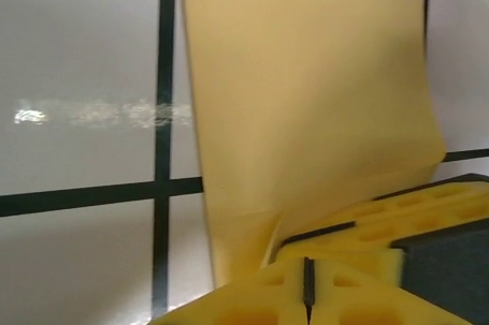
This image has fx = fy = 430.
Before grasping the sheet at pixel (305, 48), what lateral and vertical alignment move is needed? Go 0.1 cm to the left and 3.8 cm up.
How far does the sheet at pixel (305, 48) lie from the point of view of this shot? Its depth is about 12.1 cm.
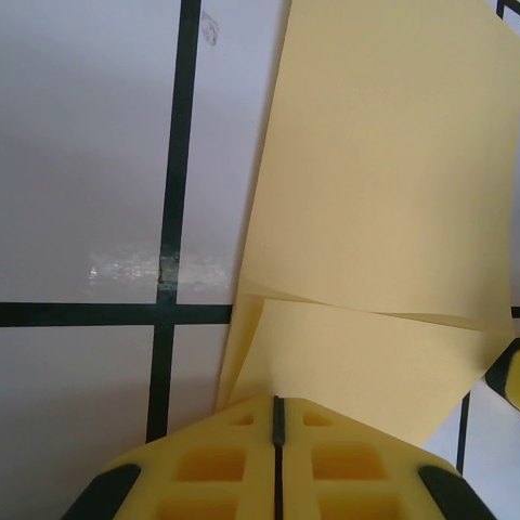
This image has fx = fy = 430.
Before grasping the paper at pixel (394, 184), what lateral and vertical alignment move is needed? Go 3.0 cm to the right and 4.0 cm up.
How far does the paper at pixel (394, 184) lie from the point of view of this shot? Its depth is about 11.3 cm.
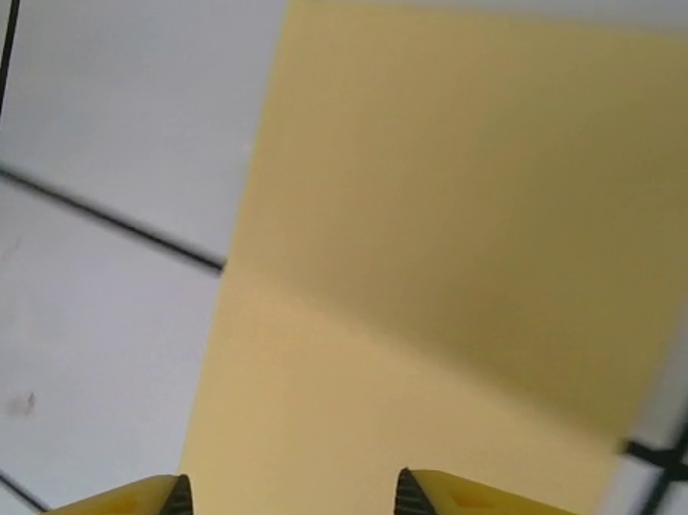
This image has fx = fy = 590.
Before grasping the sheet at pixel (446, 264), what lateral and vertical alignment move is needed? Go 3.3 cm to the right and 2.0 cm up.
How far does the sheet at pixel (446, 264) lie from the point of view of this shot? Its depth is about 12.5 cm.
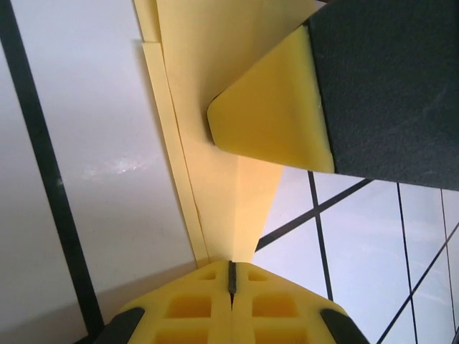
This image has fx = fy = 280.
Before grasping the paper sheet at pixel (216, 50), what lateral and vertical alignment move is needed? Go 0.6 cm to the left and 6.7 cm up.
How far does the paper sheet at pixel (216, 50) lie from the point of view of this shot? Its depth is about 9.7 cm.
